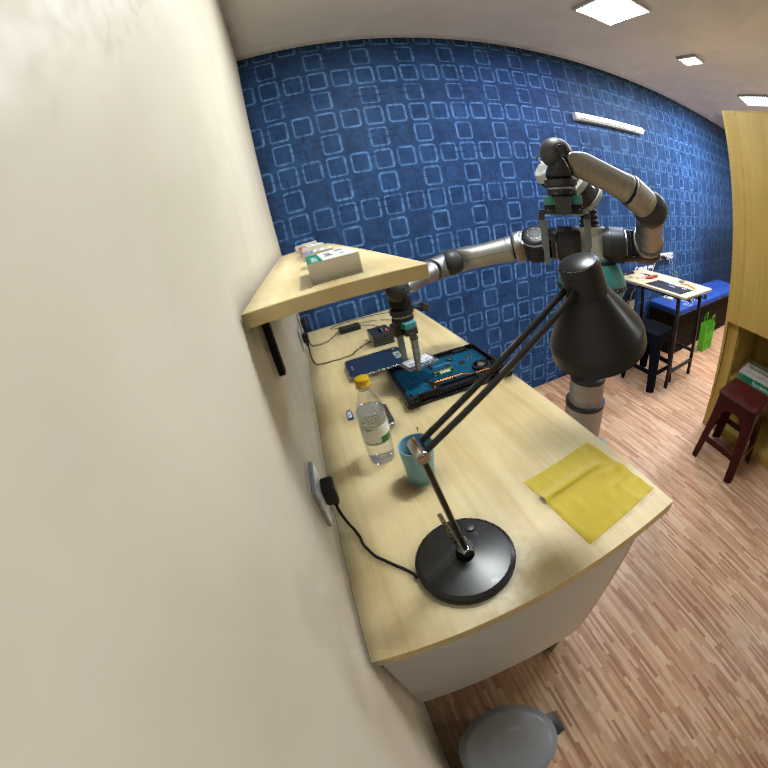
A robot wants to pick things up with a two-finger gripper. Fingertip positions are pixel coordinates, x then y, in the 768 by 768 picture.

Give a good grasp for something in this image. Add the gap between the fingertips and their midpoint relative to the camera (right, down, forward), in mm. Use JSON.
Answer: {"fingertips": [[352, 394], [376, 387]], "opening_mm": 53, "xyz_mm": [-40, 14, 704]}

